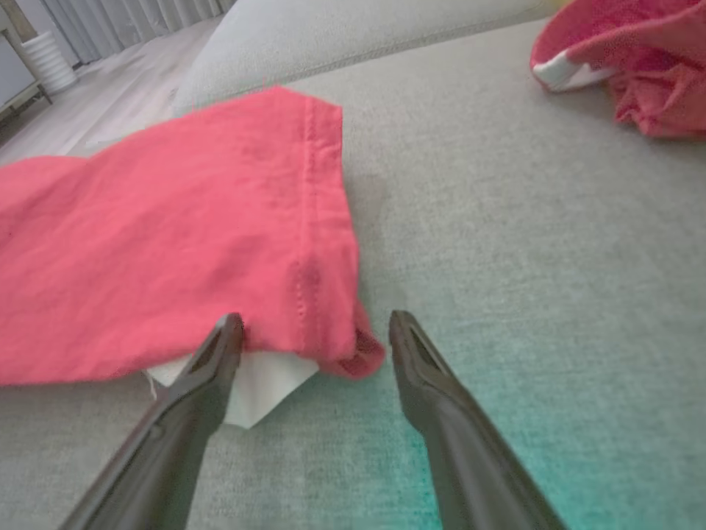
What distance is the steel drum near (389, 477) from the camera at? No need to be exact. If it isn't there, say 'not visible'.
not visible
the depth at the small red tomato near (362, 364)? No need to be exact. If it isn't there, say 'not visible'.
not visible
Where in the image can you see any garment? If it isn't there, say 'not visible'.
(95, 258)
